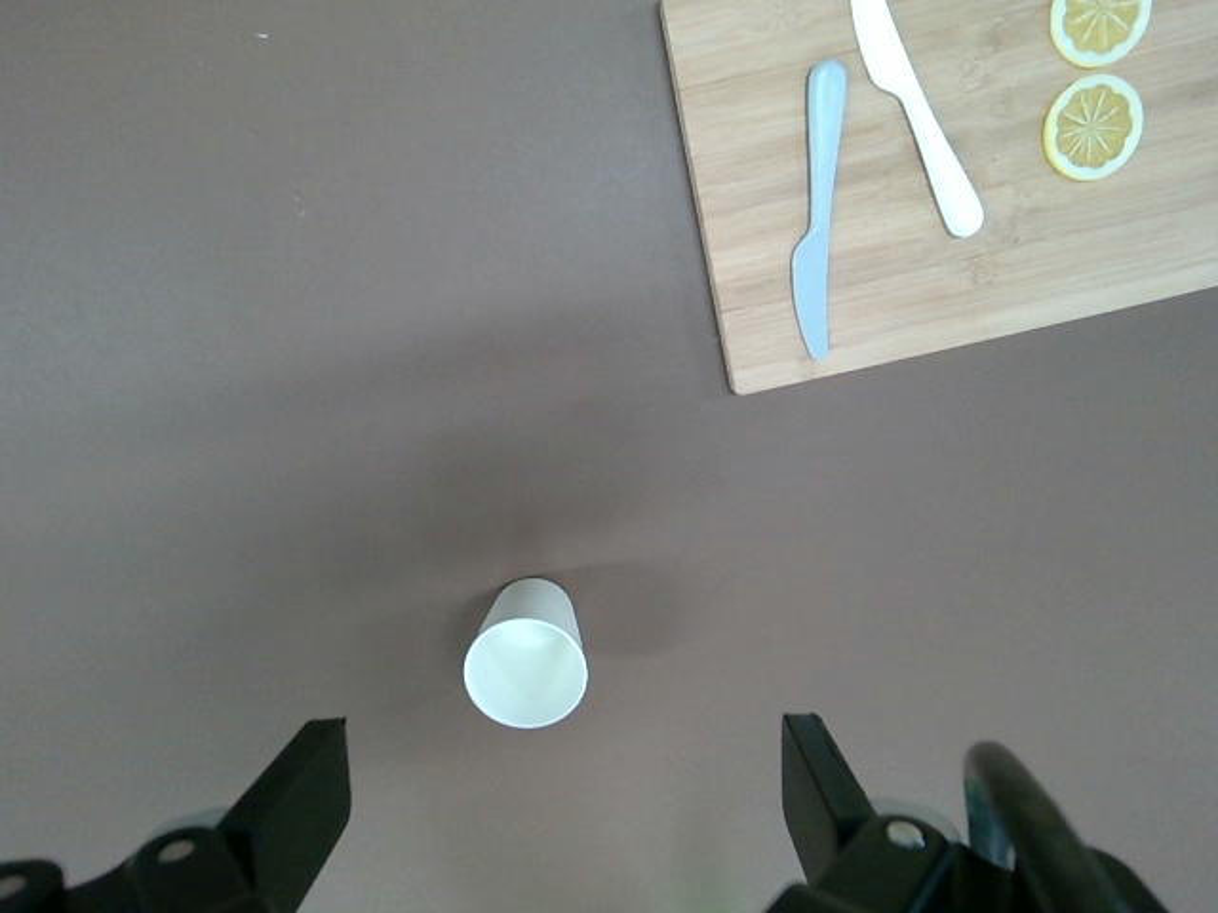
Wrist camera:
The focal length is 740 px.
* **true width of the cup near (526, 666):** 7.5 cm.
